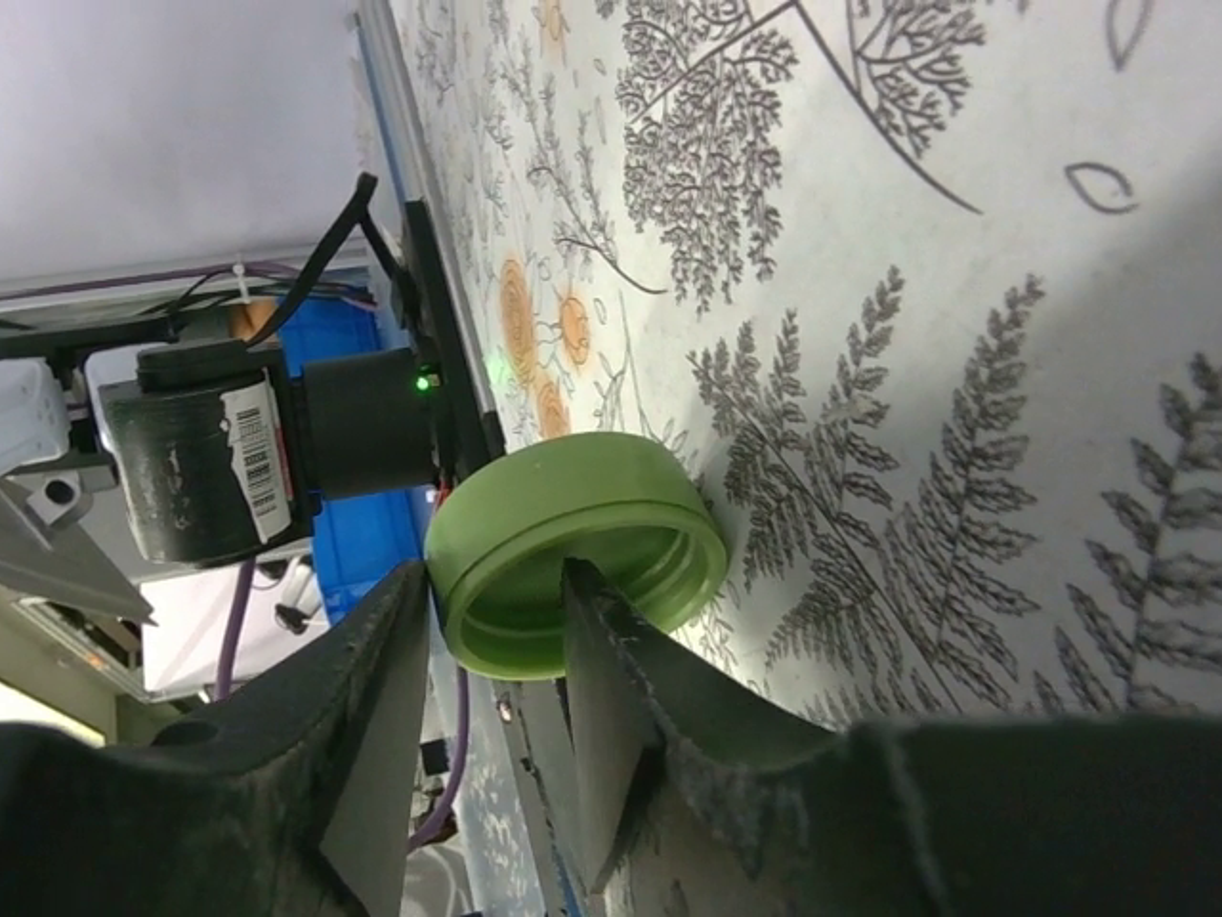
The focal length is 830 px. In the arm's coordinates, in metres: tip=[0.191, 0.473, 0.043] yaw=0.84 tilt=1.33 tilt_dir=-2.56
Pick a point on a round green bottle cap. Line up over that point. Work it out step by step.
Round green bottle cap: at (590, 497)
Where the gripper would land: (634, 544)
Offset right in the image ~ 0.009 m (as if seen from straight overhead; perspective puts the point's pixel left of the landing spot)
Offset up in the image ~ 0.021 m
Image right, in the arm's axes = (cos(yaw), sin(yaw)) = (cos(0.84), sin(0.84)) = (0.667, 0.745)
Image up, in the arm's axes = (-sin(yaw), cos(yaw)) = (-0.745, 0.667)
Move = offset right * image right + offset up * image up = 0.009 * (0.667, 0.745) + 0.021 * (-0.745, 0.667) = (-0.010, 0.021) m
New position = tip + move = (0.191, 0.473) + (-0.010, 0.021) = (0.181, 0.494) m
Distance to move = sqrt((-0.010)**2 + 0.021**2) = 0.023 m
Already lined up (within 0.02 m)? 0.023 >= 0.02, so no
